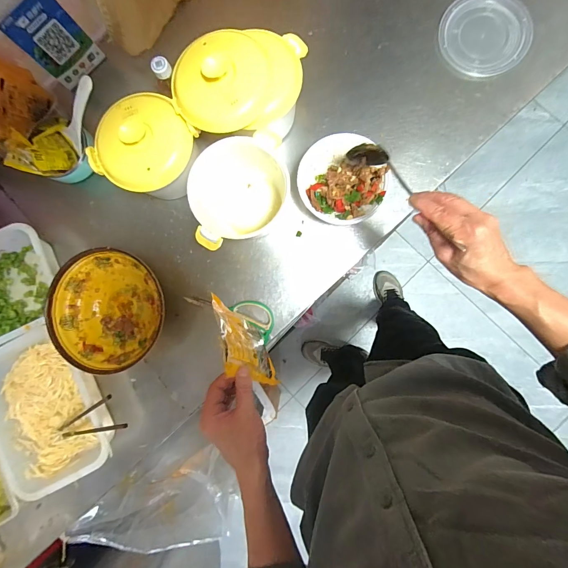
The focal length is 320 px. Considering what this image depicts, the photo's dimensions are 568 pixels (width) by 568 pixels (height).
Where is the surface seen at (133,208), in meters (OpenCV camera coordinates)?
(-0.315, -0.159, 0.662)

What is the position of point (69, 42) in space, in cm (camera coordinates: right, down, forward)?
(-43.7, -49.2, 62.7)

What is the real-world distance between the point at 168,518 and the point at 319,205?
85.4 centimetres

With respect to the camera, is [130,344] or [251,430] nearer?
[251,430]

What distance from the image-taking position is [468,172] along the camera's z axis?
1.36 meters

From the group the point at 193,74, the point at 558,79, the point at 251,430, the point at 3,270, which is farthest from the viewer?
the point at 558,79

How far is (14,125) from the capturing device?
0.59m

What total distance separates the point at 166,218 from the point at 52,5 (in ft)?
1.44

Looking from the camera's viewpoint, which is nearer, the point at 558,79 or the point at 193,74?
the point at 193,74

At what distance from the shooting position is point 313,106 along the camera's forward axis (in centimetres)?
64.1

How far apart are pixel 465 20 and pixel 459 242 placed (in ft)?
1.88

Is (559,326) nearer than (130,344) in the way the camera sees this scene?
Yes

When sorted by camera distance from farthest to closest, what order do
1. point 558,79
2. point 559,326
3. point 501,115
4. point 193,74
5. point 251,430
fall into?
point 558,79, point 501,115, point 193,74, point 251,430, point 559,326

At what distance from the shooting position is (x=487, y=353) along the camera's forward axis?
1325 millimetres

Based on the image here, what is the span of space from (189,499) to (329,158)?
3.004 feet

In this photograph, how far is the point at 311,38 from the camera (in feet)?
2.15

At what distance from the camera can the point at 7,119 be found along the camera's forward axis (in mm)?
570

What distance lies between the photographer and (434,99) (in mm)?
629

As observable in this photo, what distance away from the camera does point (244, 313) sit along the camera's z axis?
0.65m

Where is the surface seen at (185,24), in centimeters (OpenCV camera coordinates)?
(-22.1, -58.7, 69.4)

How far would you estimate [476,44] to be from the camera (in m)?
0.62

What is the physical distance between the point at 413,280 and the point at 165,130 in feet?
3.80

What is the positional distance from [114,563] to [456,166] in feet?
3.89
